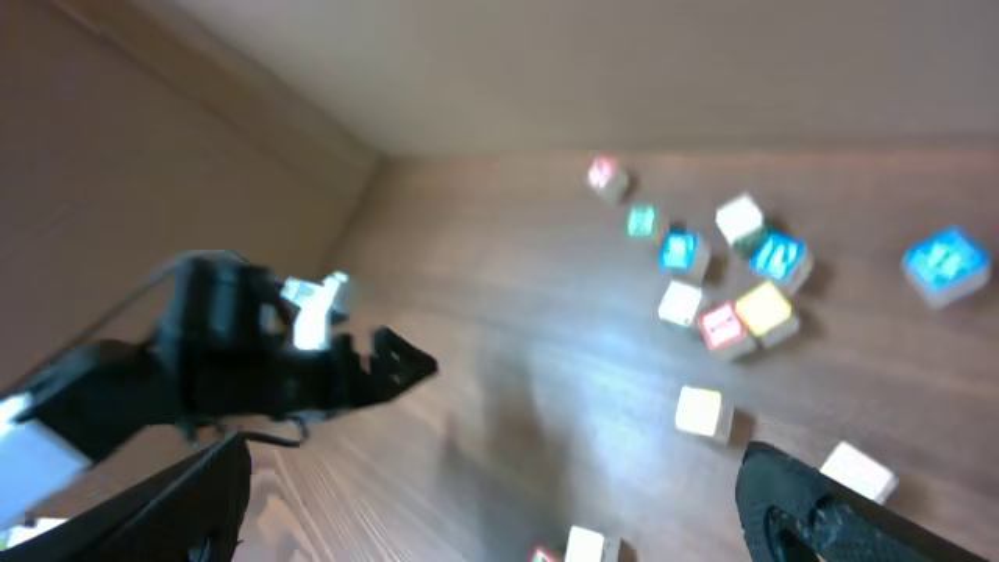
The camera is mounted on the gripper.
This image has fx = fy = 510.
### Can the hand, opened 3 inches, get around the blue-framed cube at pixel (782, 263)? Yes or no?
yes

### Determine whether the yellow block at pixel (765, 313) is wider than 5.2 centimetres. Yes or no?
no

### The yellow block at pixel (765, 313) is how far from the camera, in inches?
roughly 14.8 inches

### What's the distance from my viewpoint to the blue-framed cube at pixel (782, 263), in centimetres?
roughly 38.3 centimetres

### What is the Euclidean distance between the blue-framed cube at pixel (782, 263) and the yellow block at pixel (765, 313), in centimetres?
roughly 4.2 centimetres

